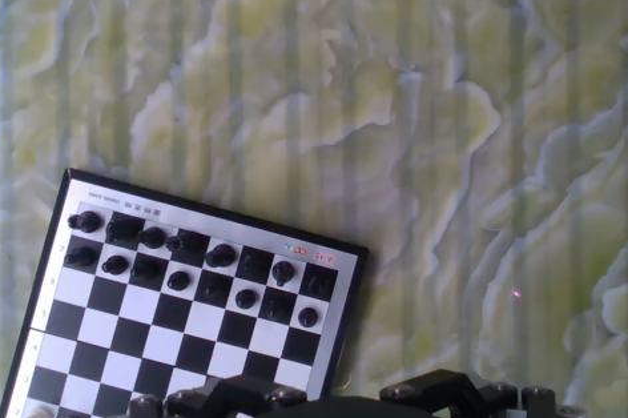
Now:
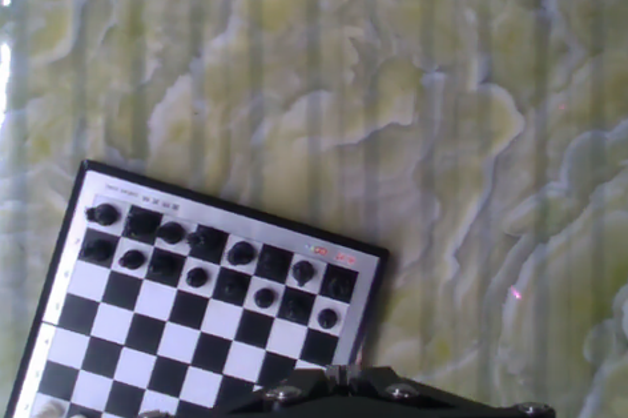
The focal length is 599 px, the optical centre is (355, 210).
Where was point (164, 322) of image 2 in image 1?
[148, 326]
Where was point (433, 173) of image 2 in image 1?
[410, 172]
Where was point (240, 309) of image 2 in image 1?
[222, 310]
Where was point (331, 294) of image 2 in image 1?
[311, 293]
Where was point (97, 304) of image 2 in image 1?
[83, 309]
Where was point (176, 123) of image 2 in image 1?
[157, 129]
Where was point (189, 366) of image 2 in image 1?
[174, 368]
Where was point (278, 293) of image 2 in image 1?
[259, 294]
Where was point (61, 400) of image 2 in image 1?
[51, 404]
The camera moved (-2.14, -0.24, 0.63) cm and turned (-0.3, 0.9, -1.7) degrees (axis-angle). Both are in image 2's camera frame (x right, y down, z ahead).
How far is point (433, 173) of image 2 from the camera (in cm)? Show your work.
Same point in image 1: (410, 172)
Lens distortion: small
Without the rotation = (410, 172) rotated by (0.3, -0.9, 1.7) degrees = (402, 170)
Disparity in x = 402 - 433 = -31 px
Pixels from centre = 402 - 355 = 47 px
Depth = (focal length * move right - pixels from centre * move ahead) / disparity = (599 * (-2.14) - 47 * 0.63) / (-31) = (-1281.86 - 29.61) / (-31) = -1311.47 / (-31) = 42.3 cm
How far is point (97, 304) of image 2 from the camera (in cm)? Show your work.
Same point in image 1: (83, 309)
Lens distortion: small
Without the rotation = (83, 309) rotated by (0.3, -0.9, 1.7) degrees = (69, 298)
Disparity in x = 69 - 97 = -28 px
Pixels from centre = 69 - 355 = -286 px
Depth = (focal length * move right - pixels from centre * move ahead) / disparity = (599 * (-2.14) - (-286) * 0.63) / (-28) = (-1281.86 - (-180.18)) / (-28) = -1101.68 / (-28) = 39.3 cm
